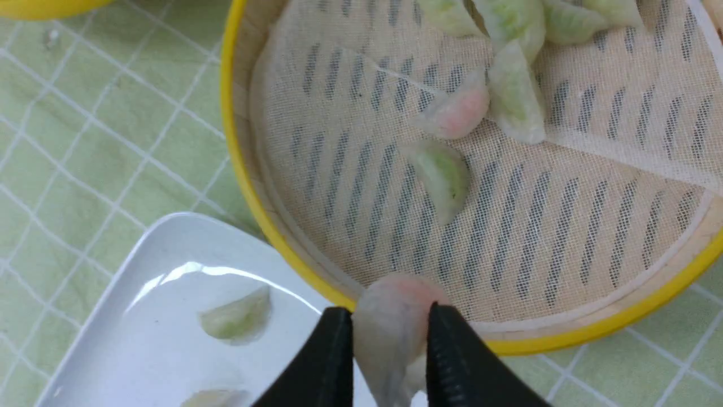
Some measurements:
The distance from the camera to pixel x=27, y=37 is 36 cm.
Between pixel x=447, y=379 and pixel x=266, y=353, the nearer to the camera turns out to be pixel x=447, y=379.
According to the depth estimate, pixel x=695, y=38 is 26 cm from the camera.
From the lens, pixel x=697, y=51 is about 26 cm away.
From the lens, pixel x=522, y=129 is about 26 cm away.
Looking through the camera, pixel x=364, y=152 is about 29 cm away.
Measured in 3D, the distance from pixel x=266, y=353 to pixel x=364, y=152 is 13 cm.
